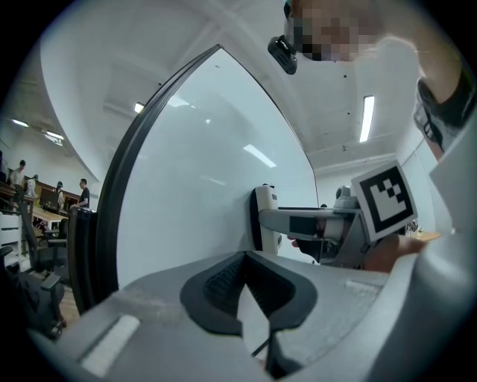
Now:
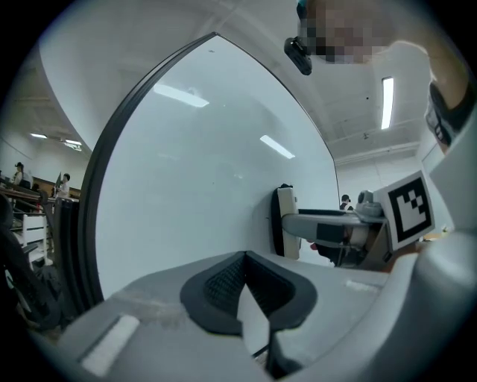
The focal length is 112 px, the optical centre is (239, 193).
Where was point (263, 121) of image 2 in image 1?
[252, 134]
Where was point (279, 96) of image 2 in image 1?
[267, 110]
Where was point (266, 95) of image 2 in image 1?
[256, 109]
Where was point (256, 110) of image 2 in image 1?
[246, 124]
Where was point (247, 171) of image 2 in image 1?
[236, 177]
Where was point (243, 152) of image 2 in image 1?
[234, 161]
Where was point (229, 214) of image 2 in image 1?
[222, 212]
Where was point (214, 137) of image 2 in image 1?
[212, 147]
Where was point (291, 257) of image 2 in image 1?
[271, 250]
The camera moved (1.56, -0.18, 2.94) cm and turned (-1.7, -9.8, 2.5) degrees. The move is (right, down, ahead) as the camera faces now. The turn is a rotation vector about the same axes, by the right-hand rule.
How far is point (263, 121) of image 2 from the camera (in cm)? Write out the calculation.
Match in image 1: (252, 134)
Lens distortion: too large to triangulate
Depth ≈ 20.2 cm
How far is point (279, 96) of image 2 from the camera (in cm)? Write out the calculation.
Match in image 1: (267, 110)
Lens distortion: too large to triangulate
Depth ≈ 28.6 cm
